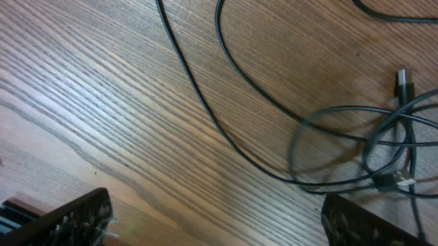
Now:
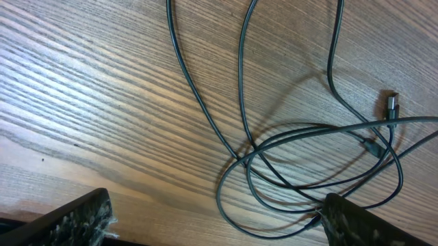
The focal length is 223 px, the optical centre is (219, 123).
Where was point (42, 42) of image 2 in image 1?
[126, 80]
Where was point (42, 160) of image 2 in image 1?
[95, 173]
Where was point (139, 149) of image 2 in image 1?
[178, 178]
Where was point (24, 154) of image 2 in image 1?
[83, 165]
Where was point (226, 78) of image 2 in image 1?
[267, 128]
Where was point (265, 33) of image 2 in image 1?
[307, 97]
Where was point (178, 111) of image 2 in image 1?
[220, 150]
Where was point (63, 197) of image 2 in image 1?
hidden
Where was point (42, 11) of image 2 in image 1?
[133, 59]
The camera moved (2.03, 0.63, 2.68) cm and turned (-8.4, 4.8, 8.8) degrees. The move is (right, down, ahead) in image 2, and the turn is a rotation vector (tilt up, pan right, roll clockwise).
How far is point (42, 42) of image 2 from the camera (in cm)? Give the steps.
Same point in image 1: (126, 80)
Lens distortion: small
Without the rotation = (126, 80) rotated by (8.4, -4.8, -8.8) degrees = (91, 60)
Parallax in x = 91 - 42 = 49 px
Pixels from centre = 91 - 219 = -128 px
Depth = (focal length · move right - pixels from centre · move ahead) / parallax = (223 · 2.03 - (-128) · 2.68) / 49 = (452.69 - (-343.04)) / 49 = 795.73 / 49 = 16.2 cm
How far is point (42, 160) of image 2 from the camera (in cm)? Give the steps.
Same point in image 1: (95, 173)
Lens distortion: small
Without the rotation = (95, 173) rotated by (8.4, -4.8, -8.8) degrees = (80, 161)
Parallax in x = 80 - 42 = 38 px
Pixels from centre = 80 - 219 = -139 px
Depth = (focal length · move right - pixels from centre · move ahead) / parallax = (223 · 2.03 - (-139) · 2.68) / 38 = (452.69 - (-372.52)) / 38 = 825.21 / 38 = 21.7 cm
